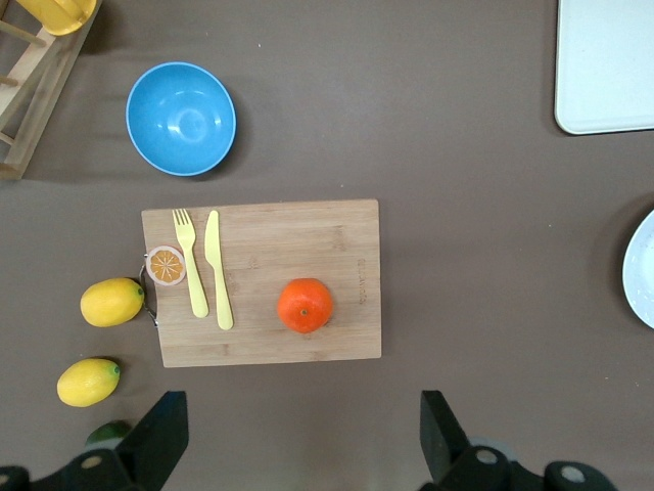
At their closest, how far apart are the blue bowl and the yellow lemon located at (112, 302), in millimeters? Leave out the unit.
159
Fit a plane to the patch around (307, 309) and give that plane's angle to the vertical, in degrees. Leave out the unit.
86
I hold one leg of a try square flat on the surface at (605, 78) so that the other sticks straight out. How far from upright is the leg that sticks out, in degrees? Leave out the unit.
1
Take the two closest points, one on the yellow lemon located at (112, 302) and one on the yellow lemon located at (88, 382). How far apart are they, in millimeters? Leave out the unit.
64
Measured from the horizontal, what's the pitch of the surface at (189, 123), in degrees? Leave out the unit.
5
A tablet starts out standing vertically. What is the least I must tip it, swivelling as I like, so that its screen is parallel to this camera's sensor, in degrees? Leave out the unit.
79
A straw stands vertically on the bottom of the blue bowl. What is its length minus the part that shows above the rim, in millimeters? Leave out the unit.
39
